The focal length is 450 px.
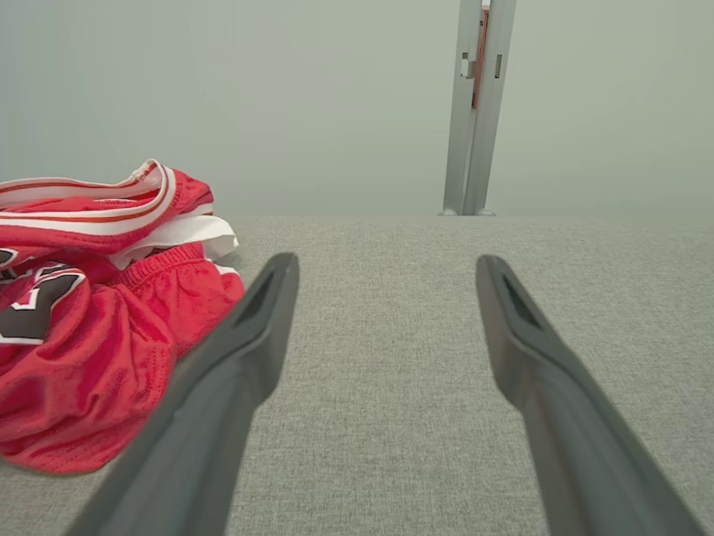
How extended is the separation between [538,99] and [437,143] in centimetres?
17.4

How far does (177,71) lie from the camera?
0.67 m

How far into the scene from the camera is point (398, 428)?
24.4cm

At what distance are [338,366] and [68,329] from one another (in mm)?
146

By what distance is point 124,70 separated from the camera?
0.67 m

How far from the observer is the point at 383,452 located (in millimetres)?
233

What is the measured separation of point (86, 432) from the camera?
22.4 centimetres

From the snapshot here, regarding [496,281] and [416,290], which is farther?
[416,290]

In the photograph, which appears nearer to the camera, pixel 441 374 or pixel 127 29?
pixel 441 374

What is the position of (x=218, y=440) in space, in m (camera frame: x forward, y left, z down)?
(0.069, 0.021, 0.026)

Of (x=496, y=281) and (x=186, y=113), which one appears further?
(x=186, y=113)

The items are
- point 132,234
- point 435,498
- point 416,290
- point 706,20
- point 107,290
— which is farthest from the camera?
point 706,20

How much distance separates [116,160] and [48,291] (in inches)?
23.68

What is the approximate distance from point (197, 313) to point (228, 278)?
0.05 meters

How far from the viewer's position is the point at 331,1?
623 mm

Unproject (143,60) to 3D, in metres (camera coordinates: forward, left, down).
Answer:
(0.665, 0.323, -0.313)

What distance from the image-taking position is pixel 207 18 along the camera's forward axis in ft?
2.08

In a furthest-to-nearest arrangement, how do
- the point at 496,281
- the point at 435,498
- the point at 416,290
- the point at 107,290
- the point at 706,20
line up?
the point at 706,20
the point at 416,290
the point at 107,290
the point at 435,498
the point at 496,281

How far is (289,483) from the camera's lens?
0.727 ft

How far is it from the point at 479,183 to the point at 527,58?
0.697 ft

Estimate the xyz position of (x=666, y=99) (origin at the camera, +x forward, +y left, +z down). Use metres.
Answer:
(0.686, -0.503, -0.273)

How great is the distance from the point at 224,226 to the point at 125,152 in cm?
48.7

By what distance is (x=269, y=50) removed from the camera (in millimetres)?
658
